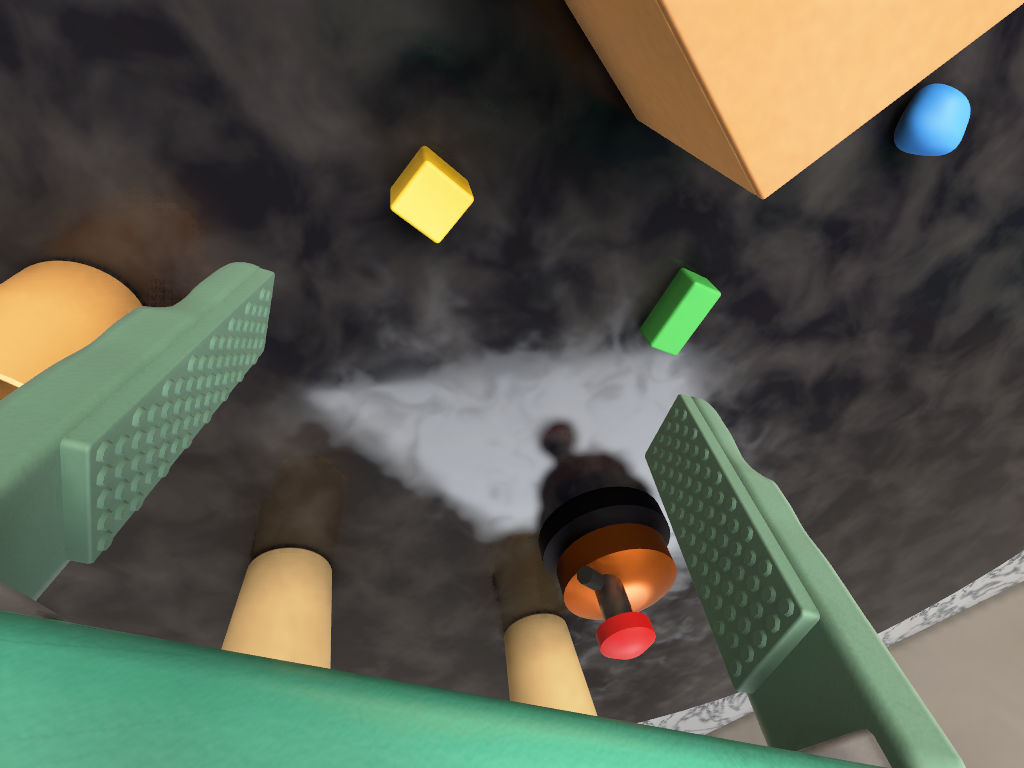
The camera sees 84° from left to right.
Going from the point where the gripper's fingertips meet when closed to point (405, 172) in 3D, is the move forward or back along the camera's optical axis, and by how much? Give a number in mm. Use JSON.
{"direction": "forward", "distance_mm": 108}

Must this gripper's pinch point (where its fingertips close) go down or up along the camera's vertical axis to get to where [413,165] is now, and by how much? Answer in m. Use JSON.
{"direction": "up", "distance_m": 0.093}

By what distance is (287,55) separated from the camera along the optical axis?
0.745 ft

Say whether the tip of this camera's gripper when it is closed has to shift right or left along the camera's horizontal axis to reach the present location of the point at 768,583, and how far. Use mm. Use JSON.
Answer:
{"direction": "right", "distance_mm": 54}

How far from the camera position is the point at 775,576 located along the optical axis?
0.322 ft

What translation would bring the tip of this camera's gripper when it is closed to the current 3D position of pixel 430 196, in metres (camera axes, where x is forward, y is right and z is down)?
(0.097, -0.026, -0.078)

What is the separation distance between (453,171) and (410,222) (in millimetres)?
32

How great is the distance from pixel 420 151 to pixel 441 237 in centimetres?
3.8

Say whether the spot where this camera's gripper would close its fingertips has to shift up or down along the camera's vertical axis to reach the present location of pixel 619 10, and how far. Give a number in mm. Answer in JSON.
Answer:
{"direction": "up", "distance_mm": 112}

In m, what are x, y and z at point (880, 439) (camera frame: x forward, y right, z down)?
(0.437, 0.284, 0.043)

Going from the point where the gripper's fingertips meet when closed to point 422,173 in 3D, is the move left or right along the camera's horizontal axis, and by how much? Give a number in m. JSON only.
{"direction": "left", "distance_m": 0.029}

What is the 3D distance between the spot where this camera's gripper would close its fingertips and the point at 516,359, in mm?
189

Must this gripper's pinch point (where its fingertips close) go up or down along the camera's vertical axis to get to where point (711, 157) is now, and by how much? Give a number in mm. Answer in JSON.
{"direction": "up", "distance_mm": 75}

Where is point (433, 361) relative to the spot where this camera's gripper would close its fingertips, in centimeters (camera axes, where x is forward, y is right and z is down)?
(17.9, -3.6, -1.0)

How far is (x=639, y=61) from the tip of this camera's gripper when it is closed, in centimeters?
12.8

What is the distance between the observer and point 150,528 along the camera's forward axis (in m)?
0.365

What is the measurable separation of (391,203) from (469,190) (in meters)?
0.035

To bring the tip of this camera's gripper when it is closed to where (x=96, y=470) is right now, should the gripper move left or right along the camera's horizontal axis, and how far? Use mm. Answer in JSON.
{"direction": "left", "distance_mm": 46}

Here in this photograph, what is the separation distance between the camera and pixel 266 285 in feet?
0.418

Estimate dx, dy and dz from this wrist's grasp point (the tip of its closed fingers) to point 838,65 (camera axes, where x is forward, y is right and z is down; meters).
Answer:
(0.008, 0.098, -0.084)
